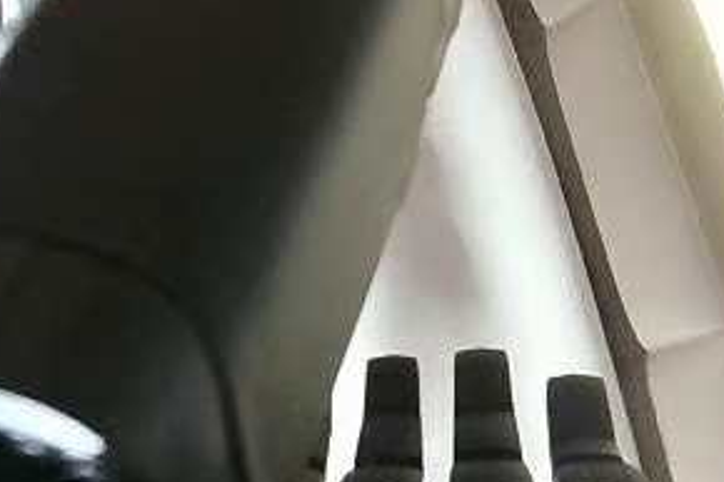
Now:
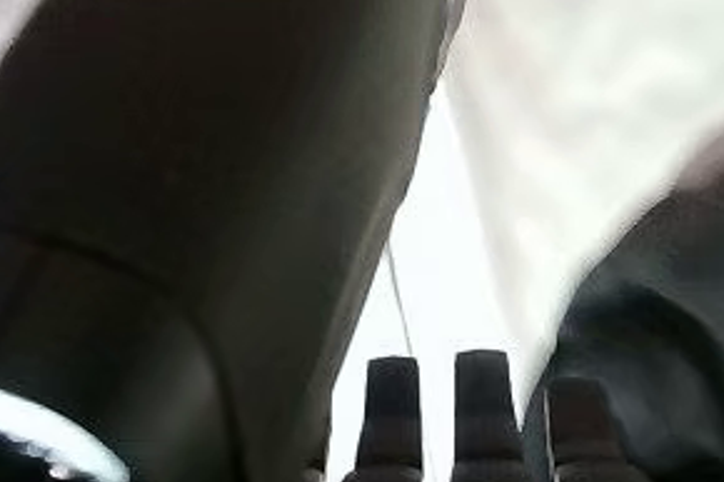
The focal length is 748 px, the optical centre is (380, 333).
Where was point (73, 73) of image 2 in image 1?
on the gripper
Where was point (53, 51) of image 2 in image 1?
on the gripper
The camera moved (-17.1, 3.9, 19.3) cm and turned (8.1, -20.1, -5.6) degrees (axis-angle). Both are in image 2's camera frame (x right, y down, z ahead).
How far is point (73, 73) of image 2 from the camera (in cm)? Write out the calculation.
Same point in image 1: it moves with the camera, so can't triangulate
Depth by eye ≈ 6.0 cm
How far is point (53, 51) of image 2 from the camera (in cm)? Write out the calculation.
Same point in image 1: it moves with the camera, so can't triangulate
Depth by eye ≈ 6.1 cm
